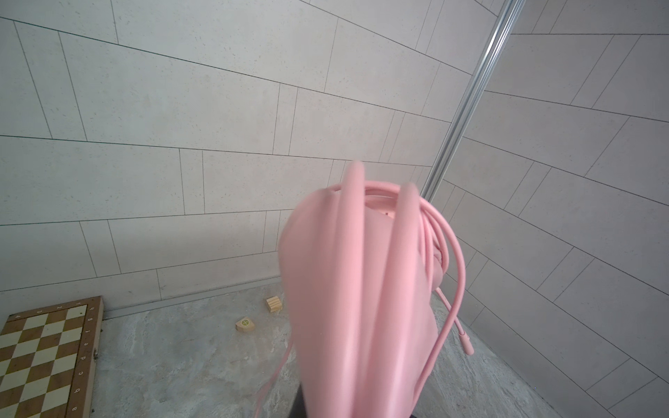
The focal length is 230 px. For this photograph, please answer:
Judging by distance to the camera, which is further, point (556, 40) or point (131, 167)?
point (556, 40)

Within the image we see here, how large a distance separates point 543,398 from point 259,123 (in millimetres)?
927

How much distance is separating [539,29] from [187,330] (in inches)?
40.26

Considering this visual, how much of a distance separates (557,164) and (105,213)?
37.43 inches

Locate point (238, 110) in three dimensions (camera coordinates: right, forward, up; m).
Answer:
(-0.159, 0.437, 0.195)

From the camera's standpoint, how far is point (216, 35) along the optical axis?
14.56 inches

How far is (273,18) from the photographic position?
39.2 centimetres

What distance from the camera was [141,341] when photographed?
45.4 cm

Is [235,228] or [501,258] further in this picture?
[501,258]

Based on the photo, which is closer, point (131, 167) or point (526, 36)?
point (131, 167)

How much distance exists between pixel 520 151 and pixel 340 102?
48.2cm

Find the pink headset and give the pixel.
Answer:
(361, 308)

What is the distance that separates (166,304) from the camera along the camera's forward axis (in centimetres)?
53.4

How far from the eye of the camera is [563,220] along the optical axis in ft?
1.773

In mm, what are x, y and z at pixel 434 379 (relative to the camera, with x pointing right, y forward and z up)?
(251, 525, -330)

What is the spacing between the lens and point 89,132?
0.359 m

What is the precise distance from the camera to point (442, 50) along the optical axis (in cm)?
57.3

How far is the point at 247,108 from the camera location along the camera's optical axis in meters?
0.443
